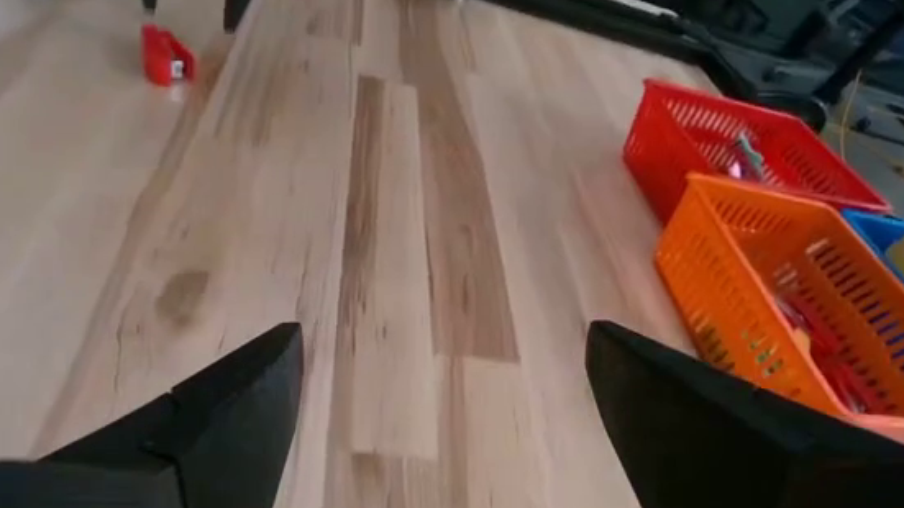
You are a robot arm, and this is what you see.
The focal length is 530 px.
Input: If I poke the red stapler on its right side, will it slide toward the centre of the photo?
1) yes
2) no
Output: 2) no
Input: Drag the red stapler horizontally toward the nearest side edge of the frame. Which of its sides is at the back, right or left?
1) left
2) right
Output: 2) right
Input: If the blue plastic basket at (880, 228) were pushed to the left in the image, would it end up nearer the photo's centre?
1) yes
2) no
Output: 1) yes
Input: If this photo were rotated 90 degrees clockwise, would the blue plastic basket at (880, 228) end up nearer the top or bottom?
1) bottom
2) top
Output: 1) bottom
